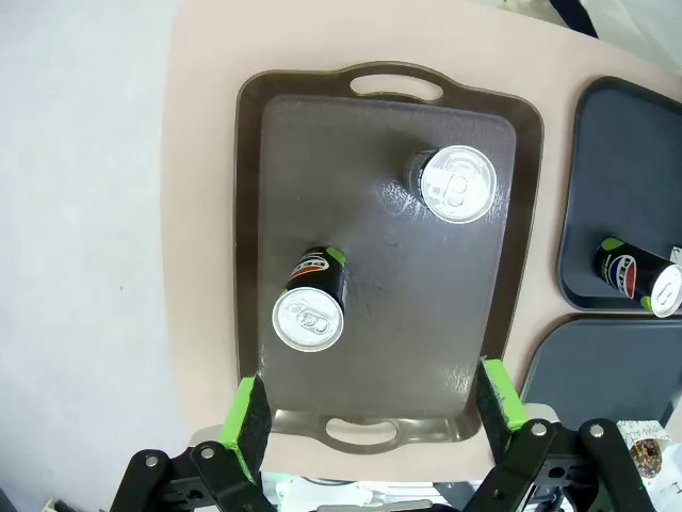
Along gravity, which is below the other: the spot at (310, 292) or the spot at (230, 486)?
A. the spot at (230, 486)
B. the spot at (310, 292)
B
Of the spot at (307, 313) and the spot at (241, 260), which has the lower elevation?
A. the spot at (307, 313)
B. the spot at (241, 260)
B
